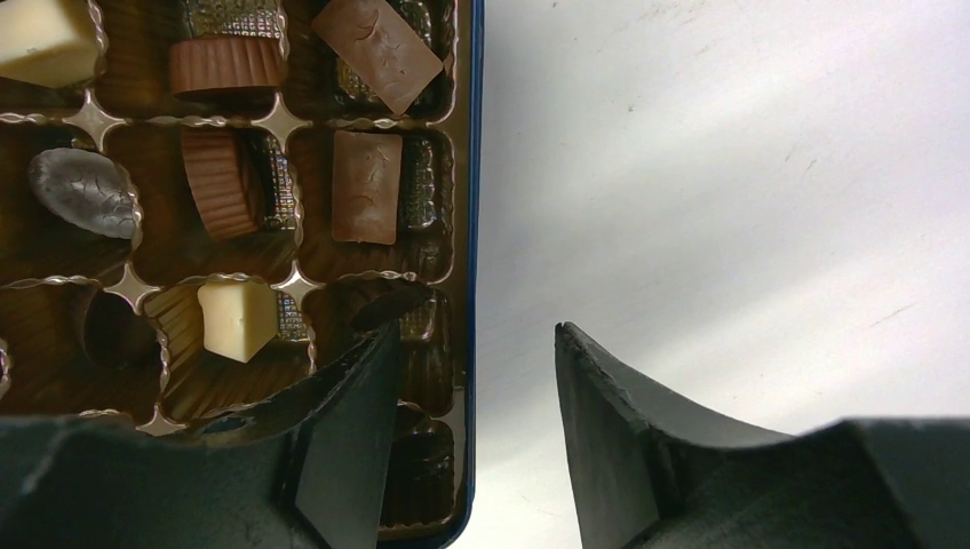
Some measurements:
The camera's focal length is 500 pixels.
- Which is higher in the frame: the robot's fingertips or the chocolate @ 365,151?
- The chocolate @ 365,151.
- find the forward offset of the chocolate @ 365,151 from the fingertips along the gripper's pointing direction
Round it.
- 4 centimeters.
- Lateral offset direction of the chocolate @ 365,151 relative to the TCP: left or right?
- Left.
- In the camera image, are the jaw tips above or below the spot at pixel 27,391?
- Above.
